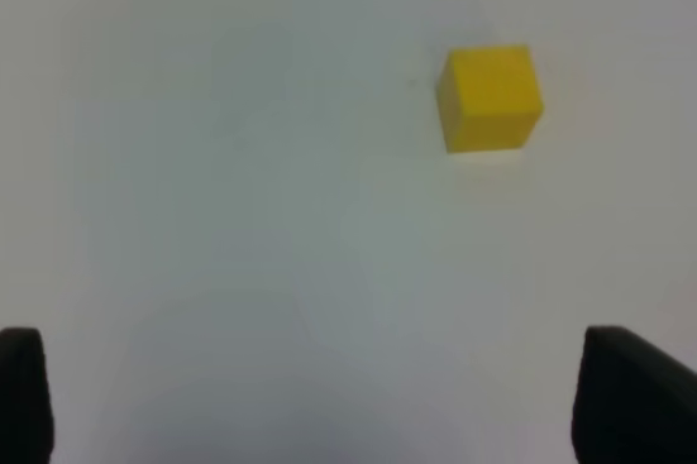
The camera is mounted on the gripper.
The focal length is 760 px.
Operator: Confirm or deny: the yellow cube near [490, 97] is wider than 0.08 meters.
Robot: no
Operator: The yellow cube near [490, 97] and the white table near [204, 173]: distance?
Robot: 0.139 meters
